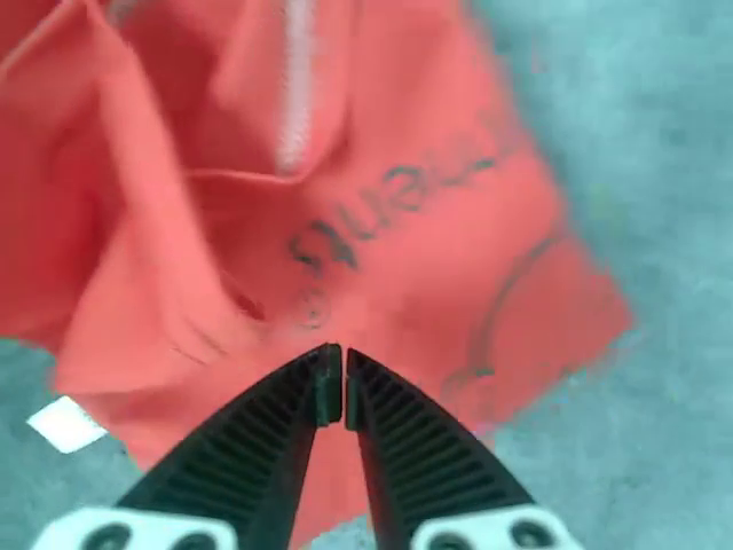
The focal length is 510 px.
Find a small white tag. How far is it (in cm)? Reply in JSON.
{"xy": [67, 424], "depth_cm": 18.0}
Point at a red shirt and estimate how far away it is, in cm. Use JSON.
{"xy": [378, 219], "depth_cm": 16.2}
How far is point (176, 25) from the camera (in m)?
0.142
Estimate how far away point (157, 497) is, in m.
0.080
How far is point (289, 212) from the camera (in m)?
0.154
